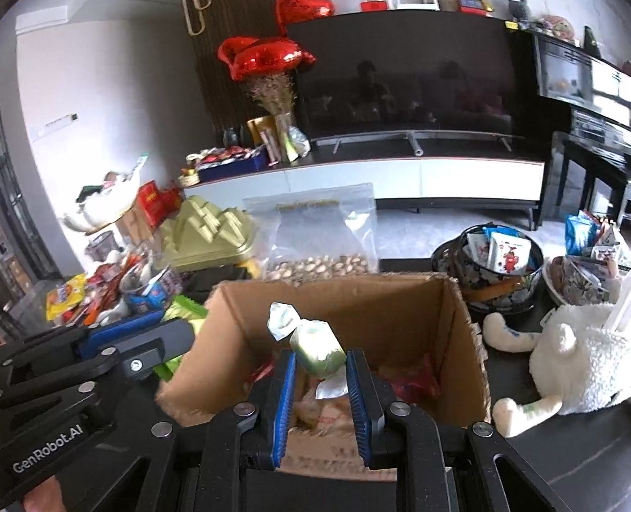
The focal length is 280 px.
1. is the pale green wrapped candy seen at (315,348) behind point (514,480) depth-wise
Yes
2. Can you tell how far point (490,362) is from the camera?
Roughly 28.6 cm
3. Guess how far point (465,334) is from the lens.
Roughly 18.0 cm
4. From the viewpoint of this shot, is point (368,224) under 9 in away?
No
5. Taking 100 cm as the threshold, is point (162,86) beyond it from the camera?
Yes
